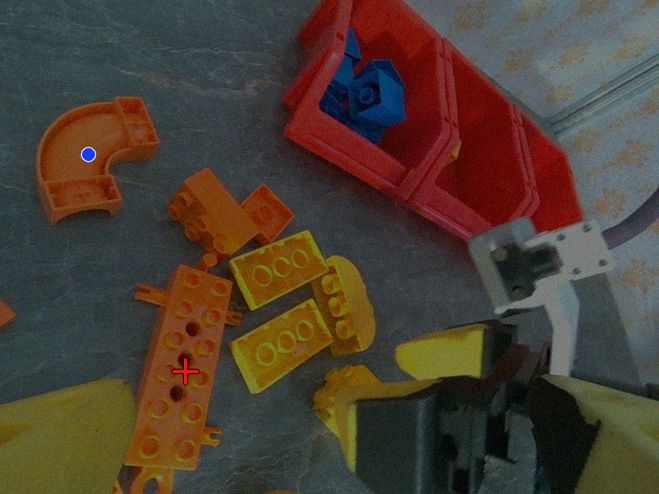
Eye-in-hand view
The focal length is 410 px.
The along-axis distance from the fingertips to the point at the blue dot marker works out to 14.3 centimeters.
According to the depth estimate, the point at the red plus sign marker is 19.8 centimeters from the camera.
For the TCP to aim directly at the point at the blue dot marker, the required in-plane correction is 12.9 centimeters left and 2.4 centimeters up.
